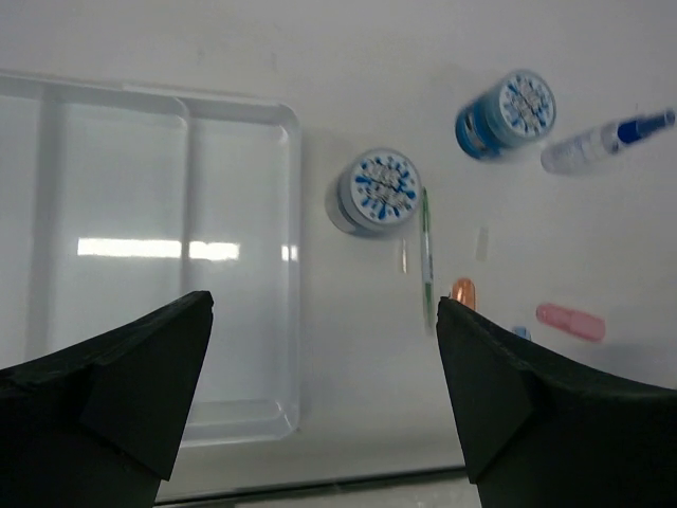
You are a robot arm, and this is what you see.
the pink eraser at [584, 325] left-right relation to gripper: right
sideways alignment to the thin green pen at [426, 253] (centimetres; count right as positive): 9.1
claw tip to the tray at [144, 196] distance (centimetres): 25.1
end effector tip to the blue cap at [636, 129] distance (centimetres): 35.7
